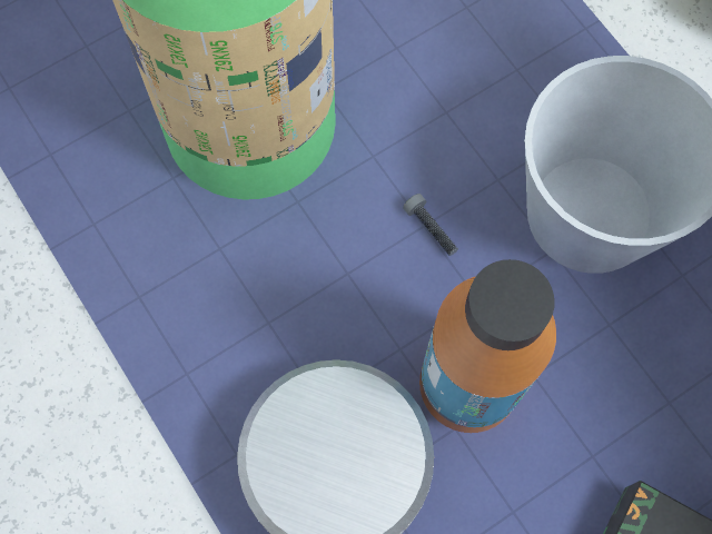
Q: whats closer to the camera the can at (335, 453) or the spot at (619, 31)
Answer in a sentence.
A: The can at (335, 453) is closer.
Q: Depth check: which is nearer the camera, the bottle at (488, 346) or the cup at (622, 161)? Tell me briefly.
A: The bottle, it seems.
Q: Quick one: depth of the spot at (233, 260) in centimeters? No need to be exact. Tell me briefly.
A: Estimated at 50 centimeters.
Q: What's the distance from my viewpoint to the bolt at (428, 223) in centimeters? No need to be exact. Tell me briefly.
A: 50 centimeters, roughly.
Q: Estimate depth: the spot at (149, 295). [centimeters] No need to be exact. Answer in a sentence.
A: I'd say 50 centimeters.
